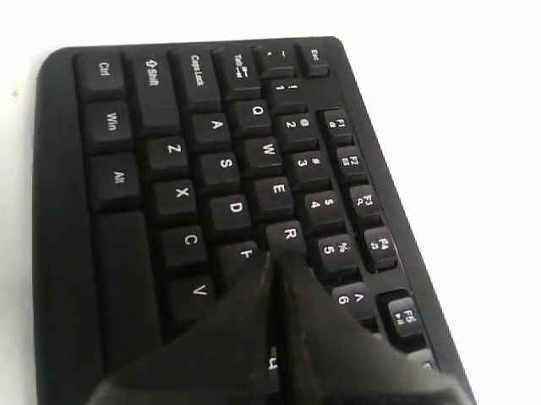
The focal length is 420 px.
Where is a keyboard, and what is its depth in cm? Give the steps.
Pixel: (187, 158)
Endpoints: (34, 226), (404, 214)
Size in the image = √((404 - 34)² + (226 - 214)²) = 370 px
Real size ≈ 14.6 cm
Depth = focal length · real size / size in the image = 420 · 14.6 / 370 = 16.6 cm
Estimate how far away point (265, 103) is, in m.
0.183
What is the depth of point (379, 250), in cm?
16.8
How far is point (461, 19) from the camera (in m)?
0.269
